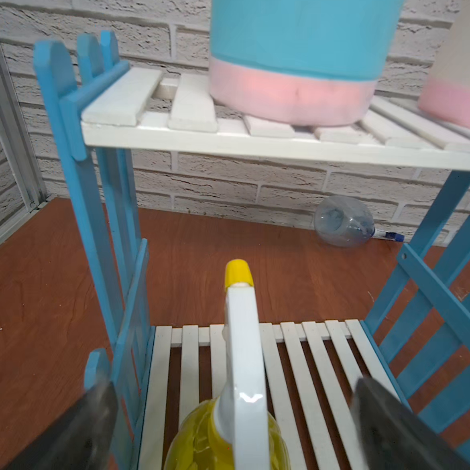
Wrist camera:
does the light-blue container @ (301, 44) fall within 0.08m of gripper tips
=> No
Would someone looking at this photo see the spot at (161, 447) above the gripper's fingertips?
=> No
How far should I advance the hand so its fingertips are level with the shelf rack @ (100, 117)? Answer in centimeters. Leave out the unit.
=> 4.7
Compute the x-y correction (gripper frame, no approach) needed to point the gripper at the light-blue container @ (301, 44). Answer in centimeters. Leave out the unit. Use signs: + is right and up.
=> [2.3, 10.2]
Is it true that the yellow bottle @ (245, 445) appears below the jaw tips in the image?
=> Yes
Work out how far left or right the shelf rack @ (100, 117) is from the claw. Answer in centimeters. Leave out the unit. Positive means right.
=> -5.1
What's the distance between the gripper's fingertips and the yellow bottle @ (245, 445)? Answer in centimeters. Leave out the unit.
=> 2.4
